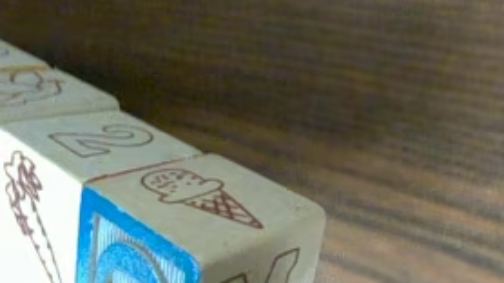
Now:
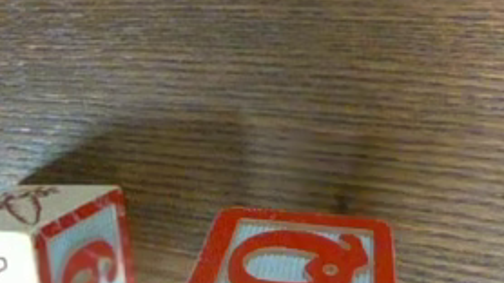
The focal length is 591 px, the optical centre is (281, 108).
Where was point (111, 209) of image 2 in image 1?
moved
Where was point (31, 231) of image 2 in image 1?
moved
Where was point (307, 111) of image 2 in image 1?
out of view
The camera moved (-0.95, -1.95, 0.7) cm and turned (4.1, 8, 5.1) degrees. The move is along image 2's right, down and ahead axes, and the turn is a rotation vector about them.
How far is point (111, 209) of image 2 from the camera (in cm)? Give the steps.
In image 1: it moved, so can't triangulate
Estimated depth: about 12.7 cm
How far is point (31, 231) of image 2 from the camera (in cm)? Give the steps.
In image 1: it moved, so can't triangulate
Estimated depth: about 10.5 cm
